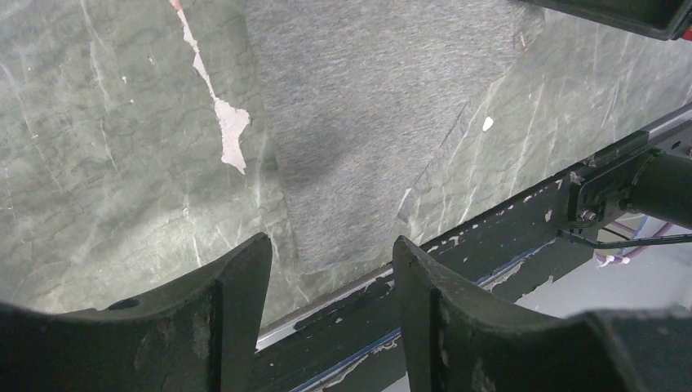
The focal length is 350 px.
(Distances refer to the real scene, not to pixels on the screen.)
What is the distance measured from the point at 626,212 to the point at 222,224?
406 mm

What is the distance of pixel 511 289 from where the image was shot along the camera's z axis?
335 mm

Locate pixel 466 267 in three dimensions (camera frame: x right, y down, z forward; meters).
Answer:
(0.103, 0.059, 0.299)

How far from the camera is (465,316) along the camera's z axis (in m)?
0.066

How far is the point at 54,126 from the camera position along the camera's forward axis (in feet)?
0.471

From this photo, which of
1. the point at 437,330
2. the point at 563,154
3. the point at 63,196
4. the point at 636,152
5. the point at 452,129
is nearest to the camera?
the point at 437,330

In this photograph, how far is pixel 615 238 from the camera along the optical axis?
15.48 inches

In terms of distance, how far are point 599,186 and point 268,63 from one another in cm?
32.8

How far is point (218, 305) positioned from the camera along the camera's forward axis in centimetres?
8.7

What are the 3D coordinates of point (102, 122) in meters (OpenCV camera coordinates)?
(-0.105, -0.033, 0.150)

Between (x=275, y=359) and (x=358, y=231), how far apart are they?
0.351ft

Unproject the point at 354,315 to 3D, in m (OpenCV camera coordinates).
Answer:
(0.007, 0.086, 0.259)

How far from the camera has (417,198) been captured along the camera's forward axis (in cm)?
24.6

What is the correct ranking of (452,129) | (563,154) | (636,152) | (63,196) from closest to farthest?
(63,196) → (452,129) → (563,154) → (636,152)

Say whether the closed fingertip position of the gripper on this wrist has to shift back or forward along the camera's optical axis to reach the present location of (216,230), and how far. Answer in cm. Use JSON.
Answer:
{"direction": "forward", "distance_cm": 4.1}

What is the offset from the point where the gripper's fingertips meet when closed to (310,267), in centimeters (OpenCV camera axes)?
(-1.6, 2.6, 7.2)

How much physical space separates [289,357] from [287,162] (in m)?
0.141

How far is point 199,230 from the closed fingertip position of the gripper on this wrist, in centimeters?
8.0

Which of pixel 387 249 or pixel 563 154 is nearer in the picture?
pixel 387 249

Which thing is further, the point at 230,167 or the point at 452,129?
the point at 452,129

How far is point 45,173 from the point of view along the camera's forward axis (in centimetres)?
14.8

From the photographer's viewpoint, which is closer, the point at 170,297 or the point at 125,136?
the point at 170,297

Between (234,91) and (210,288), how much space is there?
0.114 metres

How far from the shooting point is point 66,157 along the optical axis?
14.9 centimetres

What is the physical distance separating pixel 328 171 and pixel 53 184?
13.0 cm

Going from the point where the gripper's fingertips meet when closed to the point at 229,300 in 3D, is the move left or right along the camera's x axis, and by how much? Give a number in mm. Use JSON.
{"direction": "left", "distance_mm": 25}

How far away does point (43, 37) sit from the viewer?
0.133 meters
